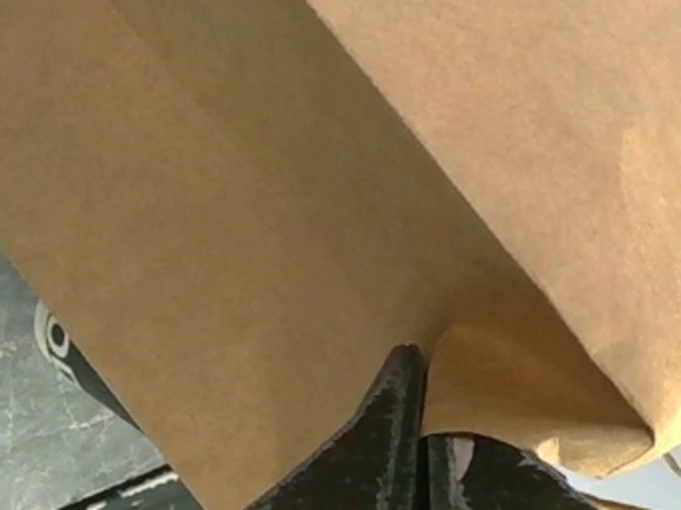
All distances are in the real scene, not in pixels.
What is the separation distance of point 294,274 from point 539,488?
0.08 metres

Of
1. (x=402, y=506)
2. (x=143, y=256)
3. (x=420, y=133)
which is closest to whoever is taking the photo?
(x=402, y=506)

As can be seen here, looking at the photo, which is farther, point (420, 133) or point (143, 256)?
point (143, 256)

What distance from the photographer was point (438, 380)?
0.13 metres

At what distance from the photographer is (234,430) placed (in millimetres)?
175

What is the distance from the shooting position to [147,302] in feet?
0.60

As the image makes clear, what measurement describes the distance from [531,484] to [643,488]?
79.2 cm

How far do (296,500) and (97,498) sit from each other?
1.308 feet

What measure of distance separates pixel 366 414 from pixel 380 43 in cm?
5.7

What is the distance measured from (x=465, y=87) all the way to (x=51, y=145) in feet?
0.32

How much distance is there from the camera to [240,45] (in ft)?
0.48

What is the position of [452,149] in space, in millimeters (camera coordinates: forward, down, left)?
(126, -15, -17)

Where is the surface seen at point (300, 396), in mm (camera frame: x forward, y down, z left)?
(165, 27, 7)

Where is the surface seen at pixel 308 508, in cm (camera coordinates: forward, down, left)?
(8.1, 2.4, 0.3)

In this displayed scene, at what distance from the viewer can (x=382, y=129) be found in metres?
0.13

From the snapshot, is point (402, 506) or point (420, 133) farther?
point (420, 133)

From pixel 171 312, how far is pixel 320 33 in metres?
0.07

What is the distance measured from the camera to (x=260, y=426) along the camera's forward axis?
0.564 ft

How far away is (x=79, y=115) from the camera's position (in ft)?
0.60

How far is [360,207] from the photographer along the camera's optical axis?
142mm

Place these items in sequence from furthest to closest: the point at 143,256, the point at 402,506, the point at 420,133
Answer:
1. the point at 143,256
2. the point at 420,133
3. the point at 402,506

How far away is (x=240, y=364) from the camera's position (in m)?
0.17
